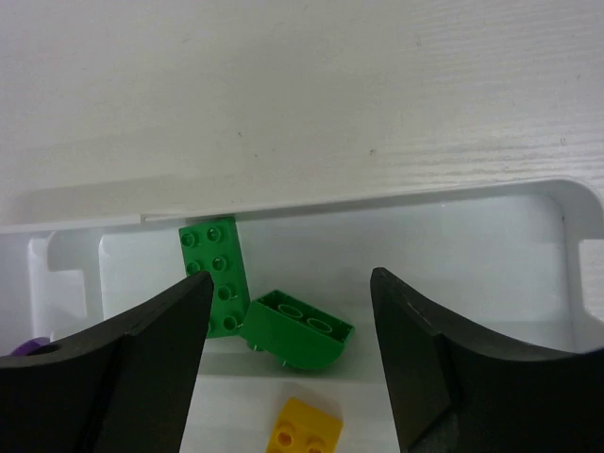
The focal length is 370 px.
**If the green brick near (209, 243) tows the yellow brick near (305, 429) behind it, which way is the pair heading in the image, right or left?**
Left.

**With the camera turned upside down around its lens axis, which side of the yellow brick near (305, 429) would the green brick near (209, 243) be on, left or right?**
Right.

